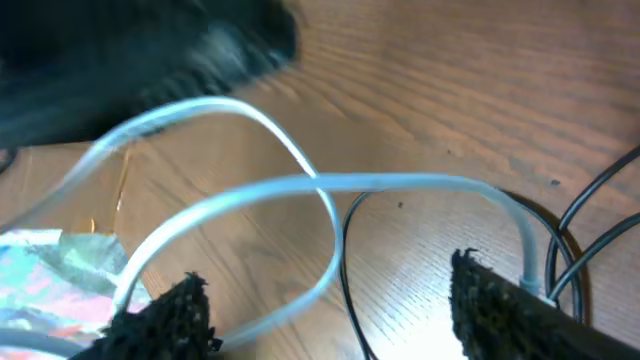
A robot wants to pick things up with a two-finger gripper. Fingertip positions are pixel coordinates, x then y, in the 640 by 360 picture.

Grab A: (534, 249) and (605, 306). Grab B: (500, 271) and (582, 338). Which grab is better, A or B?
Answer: A

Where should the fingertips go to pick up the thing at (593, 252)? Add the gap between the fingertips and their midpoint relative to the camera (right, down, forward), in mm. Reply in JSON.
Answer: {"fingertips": [[542, 256], [599, 292]], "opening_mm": 34, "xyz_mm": [163, 61, 207]}

